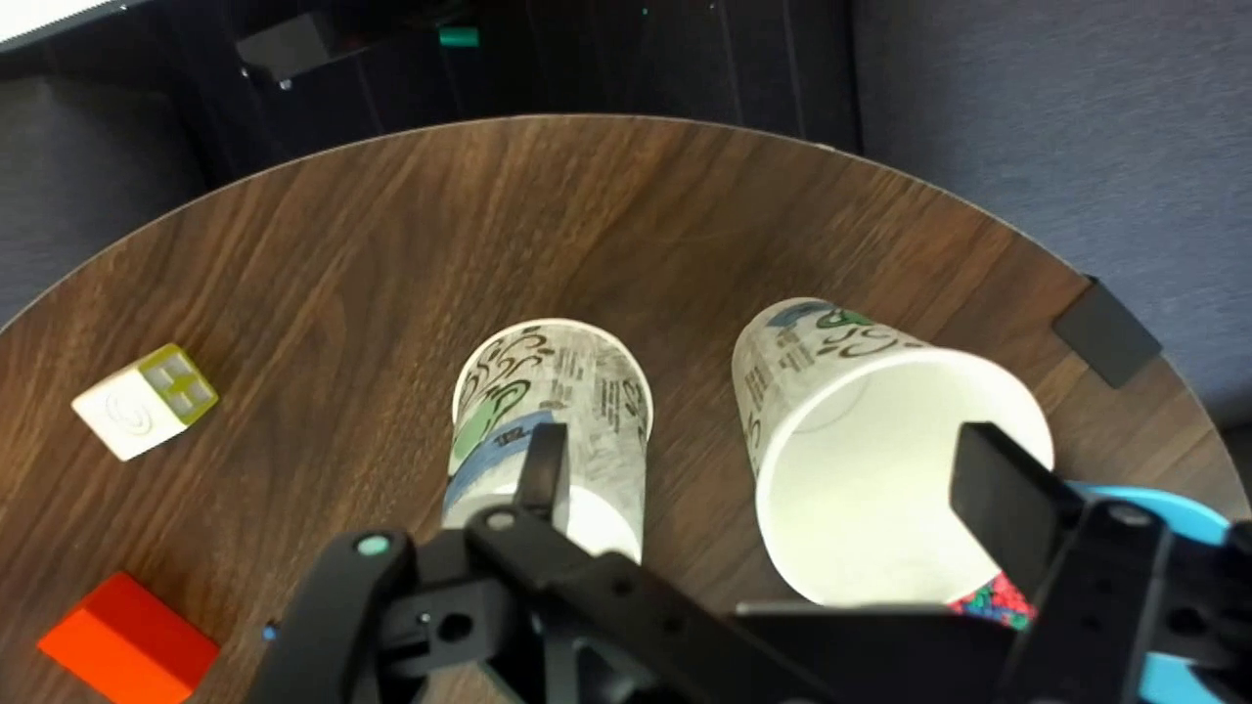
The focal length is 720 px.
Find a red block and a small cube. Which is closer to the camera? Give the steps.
Red block: at (123, 641), depth ~ 31.2 cm
Small cube: at (154, 397), depth ~ 27.6 cm
Comparison: 27.6 < 31.2
Closer: small cube
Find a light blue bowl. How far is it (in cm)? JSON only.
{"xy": [1197, 519], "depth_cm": 29.7}
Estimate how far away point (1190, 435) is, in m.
0.361
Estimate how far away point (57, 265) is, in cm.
93.6
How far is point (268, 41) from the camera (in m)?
1.136
